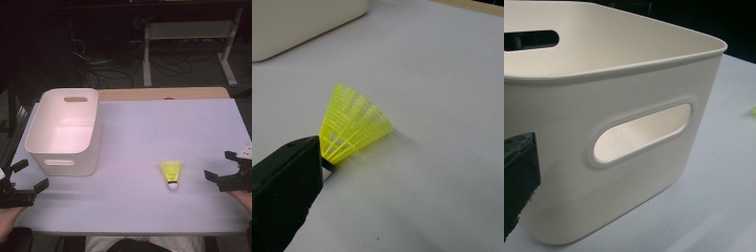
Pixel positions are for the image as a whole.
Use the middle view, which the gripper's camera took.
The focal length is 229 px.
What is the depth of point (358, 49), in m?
0.343
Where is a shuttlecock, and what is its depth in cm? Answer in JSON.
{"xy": [351, 125], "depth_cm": 18.2}
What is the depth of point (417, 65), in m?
0.300
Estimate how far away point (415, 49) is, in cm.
32.9
